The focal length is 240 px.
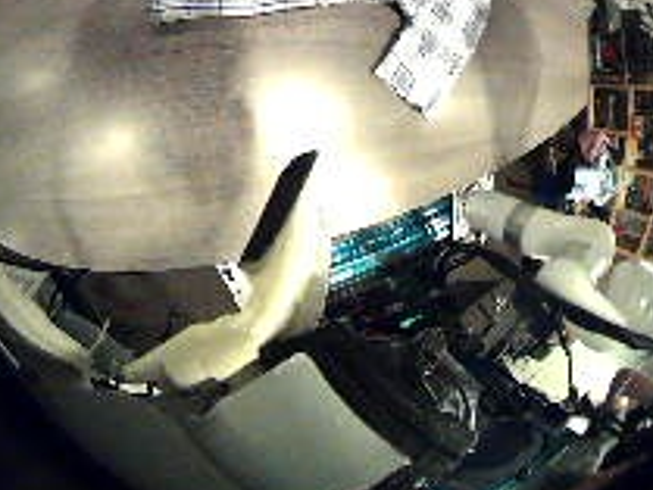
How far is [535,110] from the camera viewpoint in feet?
1.035

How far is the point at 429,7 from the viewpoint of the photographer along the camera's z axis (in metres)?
0.171

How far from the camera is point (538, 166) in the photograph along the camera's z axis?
61.92 inches

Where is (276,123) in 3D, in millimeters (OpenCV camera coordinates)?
(-57, -122, 226)

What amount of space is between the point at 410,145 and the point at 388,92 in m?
0.079

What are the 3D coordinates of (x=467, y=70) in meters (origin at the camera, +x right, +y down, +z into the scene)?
(0.206, -0.236, 0.236)

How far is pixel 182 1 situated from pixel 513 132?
546 mm

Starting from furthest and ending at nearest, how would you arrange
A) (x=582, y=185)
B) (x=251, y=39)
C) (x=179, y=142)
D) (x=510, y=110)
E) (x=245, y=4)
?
1. (x=582, y=185)
2. (x=510, y=110)
3. (x=179, y=142)
4. (x=251, y=39)
5. (x=245, y=4)

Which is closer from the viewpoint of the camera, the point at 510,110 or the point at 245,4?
the point at 245,4

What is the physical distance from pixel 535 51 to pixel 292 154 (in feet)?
1.714

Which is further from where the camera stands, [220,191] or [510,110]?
[510,110]

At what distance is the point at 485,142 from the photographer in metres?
0.314

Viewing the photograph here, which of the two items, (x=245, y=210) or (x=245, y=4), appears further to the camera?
(x=245, y=210)

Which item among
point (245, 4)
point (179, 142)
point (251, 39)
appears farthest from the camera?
point (179, 142)

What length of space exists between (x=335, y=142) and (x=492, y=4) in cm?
36.2

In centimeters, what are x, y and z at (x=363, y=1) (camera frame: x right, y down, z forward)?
(3.2, -25.6, 16.0)

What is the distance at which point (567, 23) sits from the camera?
210mm

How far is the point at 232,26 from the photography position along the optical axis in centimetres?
15.9

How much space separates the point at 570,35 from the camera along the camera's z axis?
0.766 feet

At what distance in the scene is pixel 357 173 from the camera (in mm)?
282

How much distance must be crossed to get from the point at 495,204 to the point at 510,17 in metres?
0.376

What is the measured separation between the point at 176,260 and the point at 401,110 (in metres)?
0.340

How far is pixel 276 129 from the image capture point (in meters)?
0.230
